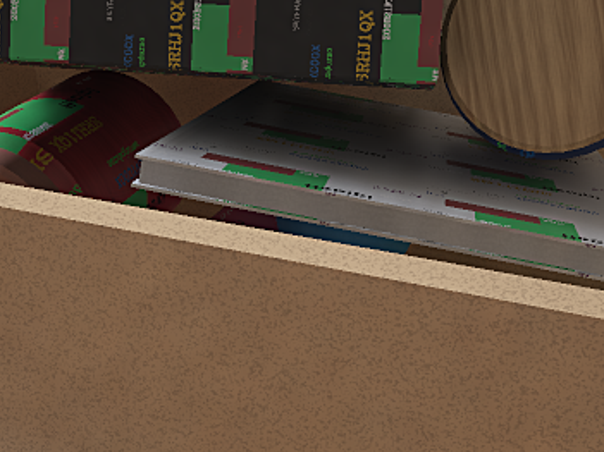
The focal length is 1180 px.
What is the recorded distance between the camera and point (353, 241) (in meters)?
0.448

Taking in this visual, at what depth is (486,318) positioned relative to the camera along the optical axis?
26.7 centimetres

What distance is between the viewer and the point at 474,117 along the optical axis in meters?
0.352

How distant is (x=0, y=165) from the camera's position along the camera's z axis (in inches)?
15.81

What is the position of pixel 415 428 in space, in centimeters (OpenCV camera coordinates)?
(2.8, 5.0, 29.0)

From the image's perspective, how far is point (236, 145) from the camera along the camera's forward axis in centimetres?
36.5

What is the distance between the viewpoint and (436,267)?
274 mm

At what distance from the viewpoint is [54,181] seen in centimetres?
41.4

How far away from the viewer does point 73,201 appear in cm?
30.1

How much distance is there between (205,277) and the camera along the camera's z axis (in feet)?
0.947

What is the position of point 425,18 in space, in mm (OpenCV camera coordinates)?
(34, -58, 327)
